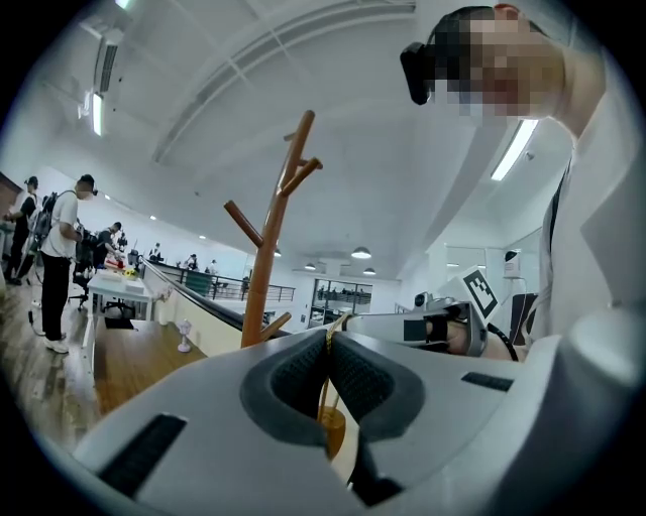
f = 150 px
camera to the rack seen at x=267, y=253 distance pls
Roughly 0.26 metres
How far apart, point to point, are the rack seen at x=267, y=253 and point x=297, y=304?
Roughly 7.79 metres
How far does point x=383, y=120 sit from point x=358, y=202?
Roughly 2.04 metres
